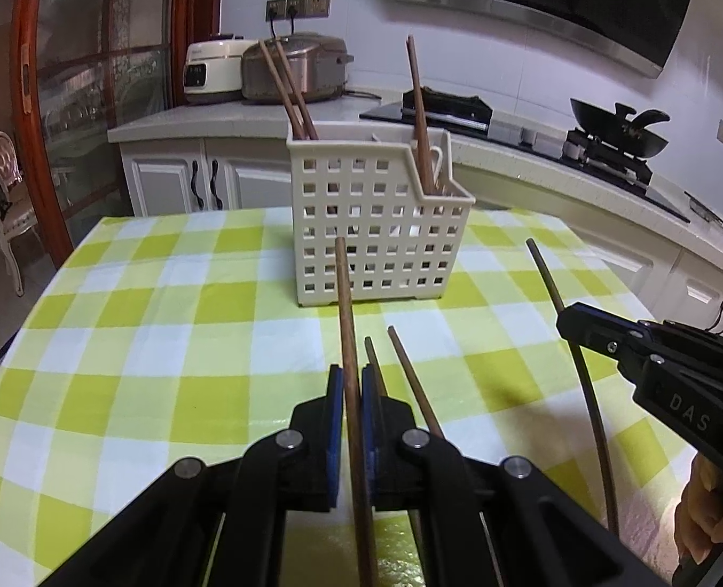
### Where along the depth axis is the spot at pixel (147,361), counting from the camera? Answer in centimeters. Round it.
23 centimeters

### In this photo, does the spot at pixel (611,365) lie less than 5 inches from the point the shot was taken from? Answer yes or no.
No

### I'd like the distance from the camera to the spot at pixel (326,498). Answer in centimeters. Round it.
7 centimeters

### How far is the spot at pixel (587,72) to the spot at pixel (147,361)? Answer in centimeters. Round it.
132 centimeters

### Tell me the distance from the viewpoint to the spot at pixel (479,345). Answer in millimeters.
275 millimeters

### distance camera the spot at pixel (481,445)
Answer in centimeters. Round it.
20 centimeters

